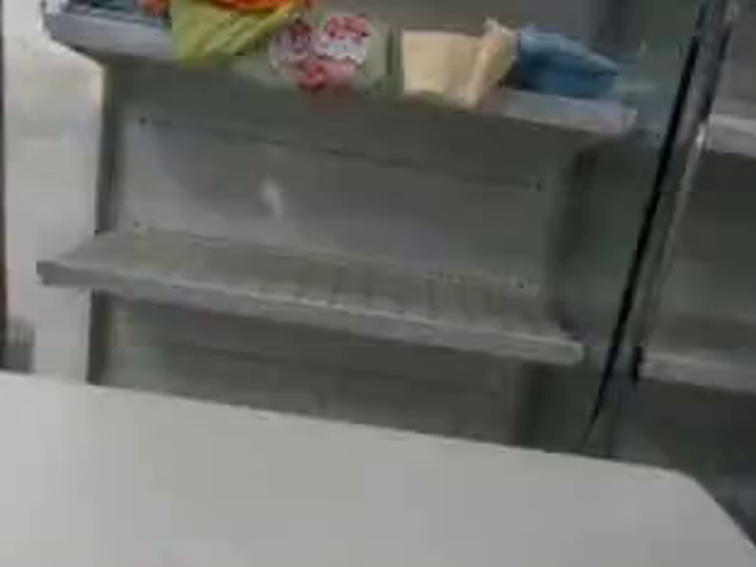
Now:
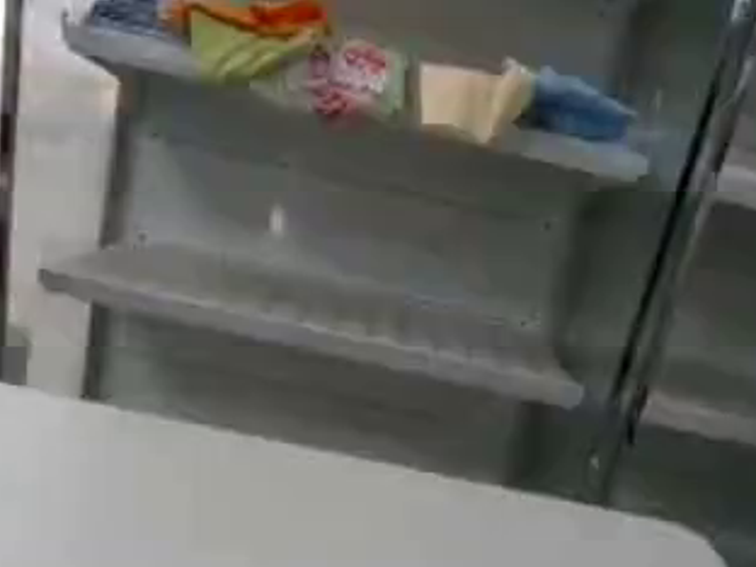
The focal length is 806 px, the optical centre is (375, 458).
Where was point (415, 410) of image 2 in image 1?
[418, 380]
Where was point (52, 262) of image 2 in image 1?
[49, 254]
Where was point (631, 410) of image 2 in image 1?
[631, 365]
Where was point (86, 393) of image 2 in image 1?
[89, 380]
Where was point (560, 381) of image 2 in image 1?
[560, 341]
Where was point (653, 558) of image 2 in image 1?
[649, 507]
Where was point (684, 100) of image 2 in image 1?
[668, 50]
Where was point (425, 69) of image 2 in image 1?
[406, 35]
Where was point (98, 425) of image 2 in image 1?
[97, 407]
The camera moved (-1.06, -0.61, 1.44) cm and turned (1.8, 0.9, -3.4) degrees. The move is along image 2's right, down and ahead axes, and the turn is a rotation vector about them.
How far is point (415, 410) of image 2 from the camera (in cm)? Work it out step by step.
In image 1: (418, 380)
Lens distortion: small
Without the rotation = (418, 380) rotated by (-1.8, -0.9, 3.4) degrees = (409, 408)
Shift in x = 409 - 415 = -6 px, too small to triangulate
Estimated depth: about 166.0 cm
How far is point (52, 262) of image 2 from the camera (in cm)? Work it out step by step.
In image 1: (49, 254)
Lens distortion: small
Without the rotation = (49, 254) rotated by (-1.8, -0.9, 3.4) degrees = (49, 260)
Shift in x = 49 - 52 = -3 px, too small to triangulate
Estimated depth: about 133.0 cm
